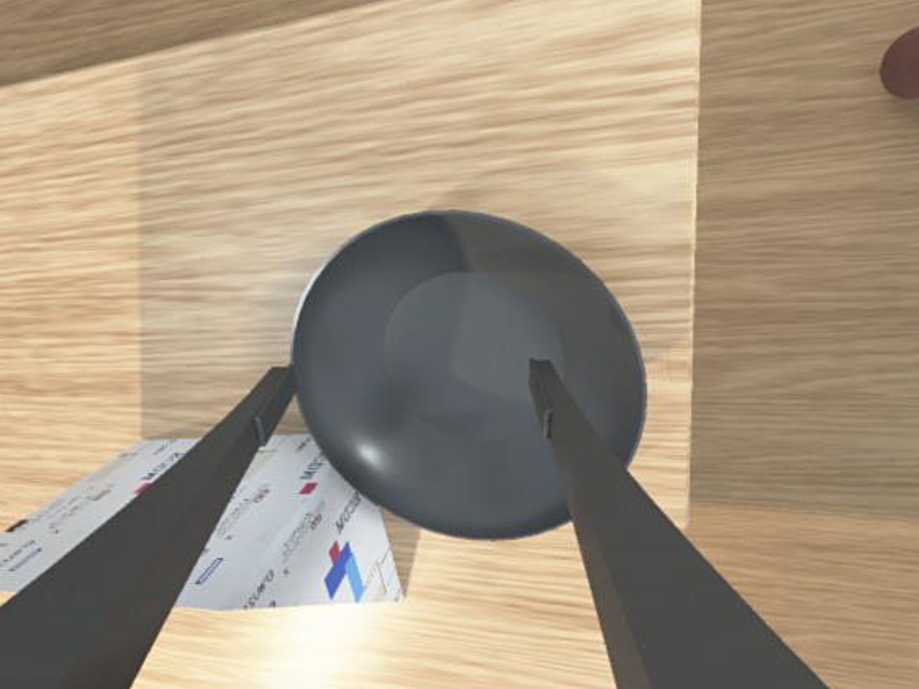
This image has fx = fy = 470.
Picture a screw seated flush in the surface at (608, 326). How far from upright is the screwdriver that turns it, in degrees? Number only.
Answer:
50
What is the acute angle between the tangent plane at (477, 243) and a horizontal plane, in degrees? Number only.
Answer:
42
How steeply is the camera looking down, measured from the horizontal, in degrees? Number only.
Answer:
63
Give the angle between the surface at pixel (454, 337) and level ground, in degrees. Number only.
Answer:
0
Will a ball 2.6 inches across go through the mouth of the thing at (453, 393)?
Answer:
yes
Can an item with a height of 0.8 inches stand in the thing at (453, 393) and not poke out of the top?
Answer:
yes
